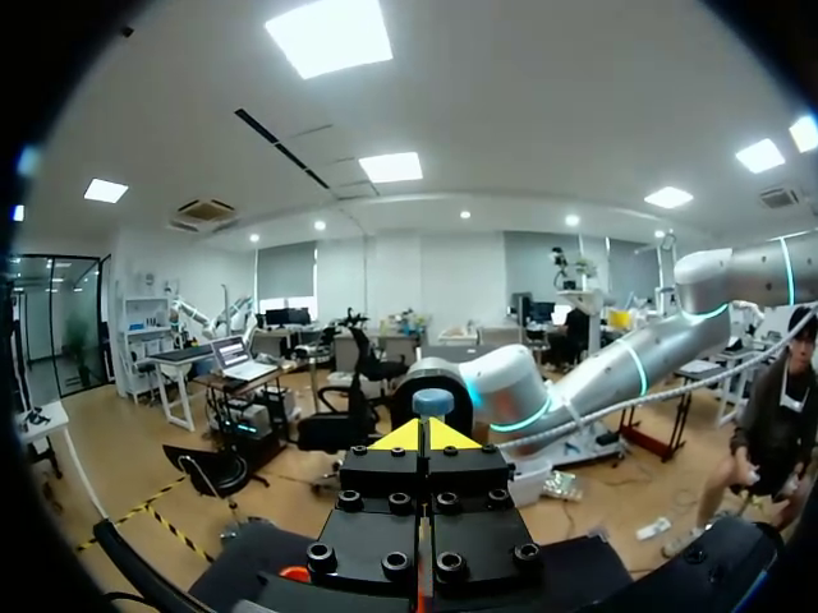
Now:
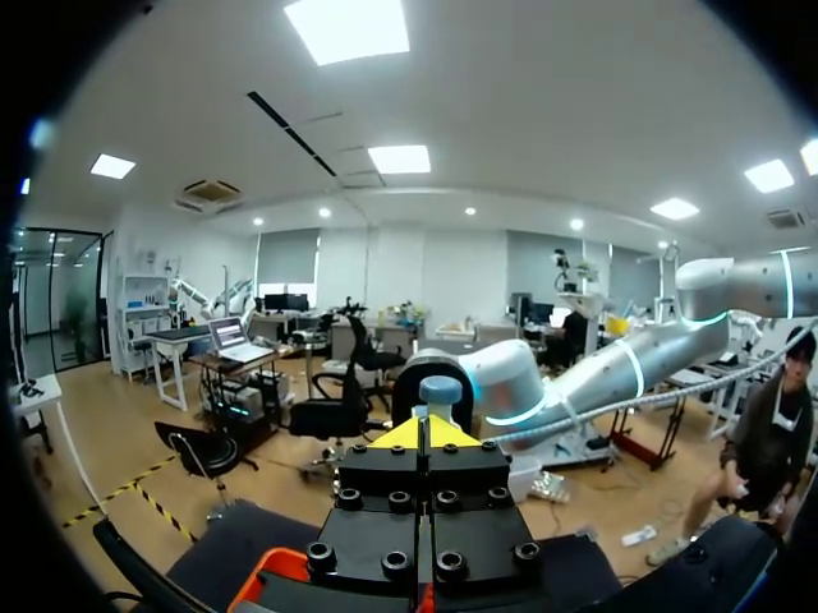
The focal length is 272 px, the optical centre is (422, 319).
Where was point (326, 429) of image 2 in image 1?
[335, 442]
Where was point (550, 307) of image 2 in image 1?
[551, 305]
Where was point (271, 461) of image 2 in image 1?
[281, 477]
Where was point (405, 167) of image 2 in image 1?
[397, 175]
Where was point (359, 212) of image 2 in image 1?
[354, 223]
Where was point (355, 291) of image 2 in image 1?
[356, 302]
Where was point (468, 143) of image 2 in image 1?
[458, 147]
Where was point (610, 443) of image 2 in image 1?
[619, 438]
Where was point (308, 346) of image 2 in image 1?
[312, 360]
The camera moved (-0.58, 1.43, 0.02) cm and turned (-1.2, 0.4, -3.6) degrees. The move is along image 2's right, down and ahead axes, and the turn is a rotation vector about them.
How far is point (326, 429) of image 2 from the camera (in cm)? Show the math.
In image 1: (335, 442)
Lens distortion: too large to triangulate
Depth ≈ 125.9 cm
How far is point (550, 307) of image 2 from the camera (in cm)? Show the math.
In image 1: (551, 305)
Lens distortion: too large to triangulate
Depth ≈ 469.7 cm
